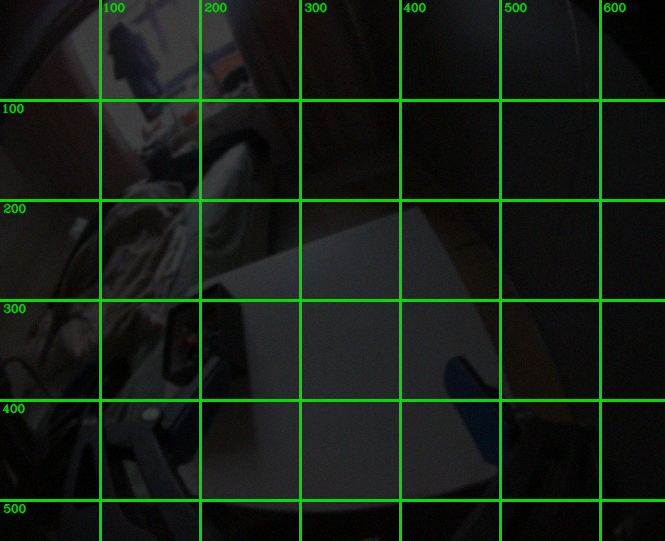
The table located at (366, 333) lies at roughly 28 cm from the camera.
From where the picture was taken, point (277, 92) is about 112 cm away.
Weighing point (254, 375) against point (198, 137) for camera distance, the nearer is point (254, 375).
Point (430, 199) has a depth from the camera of 105 cm.
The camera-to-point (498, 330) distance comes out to 62 cm.
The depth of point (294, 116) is 126 cm.
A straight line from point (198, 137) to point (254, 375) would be 172 cm long.
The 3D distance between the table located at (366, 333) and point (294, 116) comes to 146 cm.
